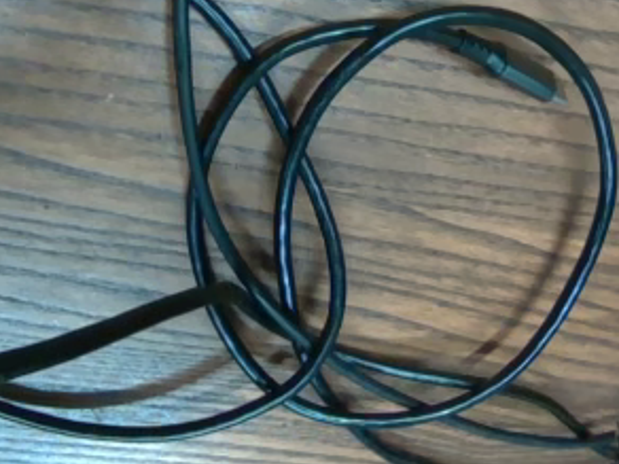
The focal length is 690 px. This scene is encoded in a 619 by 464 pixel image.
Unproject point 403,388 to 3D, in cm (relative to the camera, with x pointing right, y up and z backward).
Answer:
(3.2, -5.3, -23.5)

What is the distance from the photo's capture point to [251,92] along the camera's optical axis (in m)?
0.19

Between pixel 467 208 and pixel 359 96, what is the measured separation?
2.05 inches

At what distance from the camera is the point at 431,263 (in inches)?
8.71

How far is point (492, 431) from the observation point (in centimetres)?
25.0

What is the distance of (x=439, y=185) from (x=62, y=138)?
111mm

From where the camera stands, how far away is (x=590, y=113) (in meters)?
0.22

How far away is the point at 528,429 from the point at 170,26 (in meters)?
0.19

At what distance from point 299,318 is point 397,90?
0.245ft

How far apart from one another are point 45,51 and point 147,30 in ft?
0.09

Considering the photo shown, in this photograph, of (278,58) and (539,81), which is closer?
(278,58)

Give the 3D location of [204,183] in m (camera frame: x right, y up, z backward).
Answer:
(-0.029, 0.013, -0.187)

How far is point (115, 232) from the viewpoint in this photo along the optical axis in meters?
0.19

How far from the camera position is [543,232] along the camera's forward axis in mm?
229

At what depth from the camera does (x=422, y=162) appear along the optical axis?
0.685ft

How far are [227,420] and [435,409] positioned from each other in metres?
0.07

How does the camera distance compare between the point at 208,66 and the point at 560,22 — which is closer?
the point at 208,66

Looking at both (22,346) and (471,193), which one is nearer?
(22,346)

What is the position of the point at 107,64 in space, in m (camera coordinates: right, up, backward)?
(-0.052, 0.043, -0.176)

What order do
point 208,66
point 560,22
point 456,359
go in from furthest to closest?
point 456,359 > point 560,22 > point 208,66

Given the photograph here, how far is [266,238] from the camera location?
0.668 feet

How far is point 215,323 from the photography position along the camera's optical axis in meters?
0.21

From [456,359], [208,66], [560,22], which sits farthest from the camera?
[456,359]
